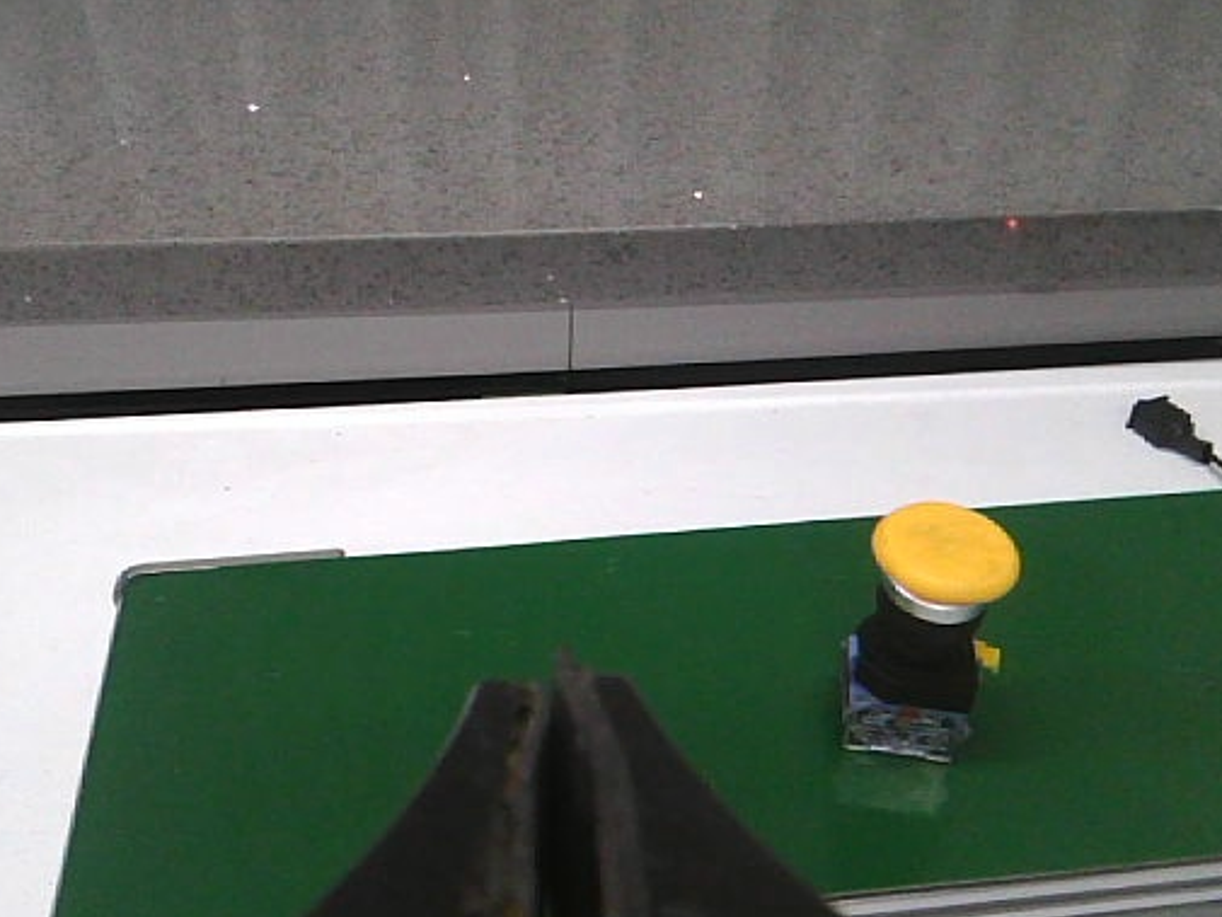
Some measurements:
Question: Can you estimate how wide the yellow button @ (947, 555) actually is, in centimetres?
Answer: 3.7

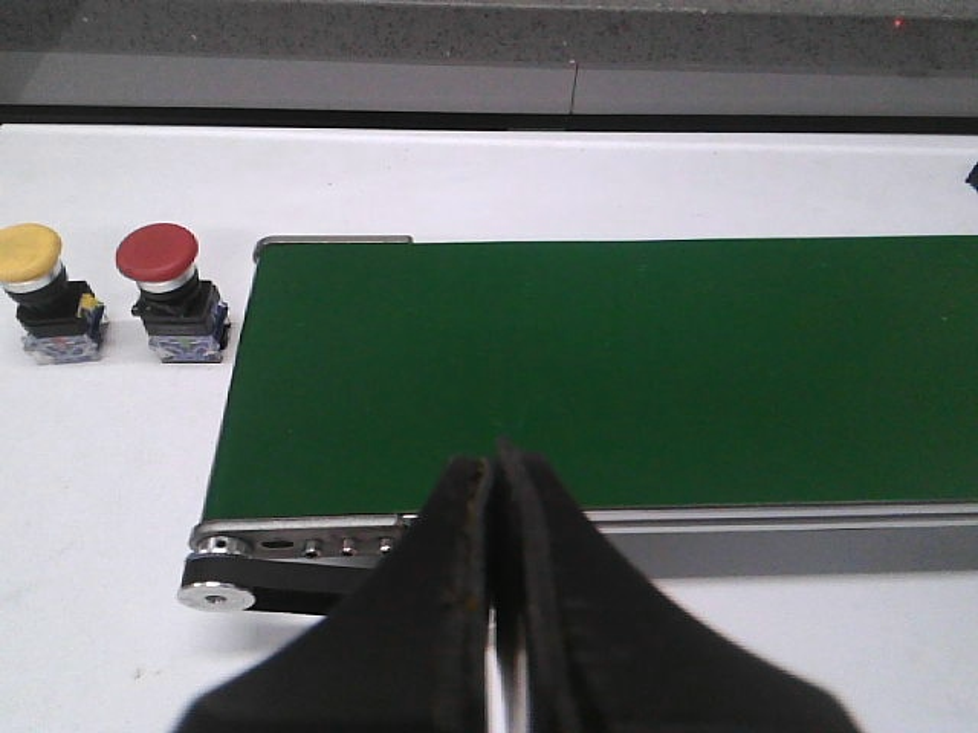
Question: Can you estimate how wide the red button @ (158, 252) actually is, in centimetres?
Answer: 3.8

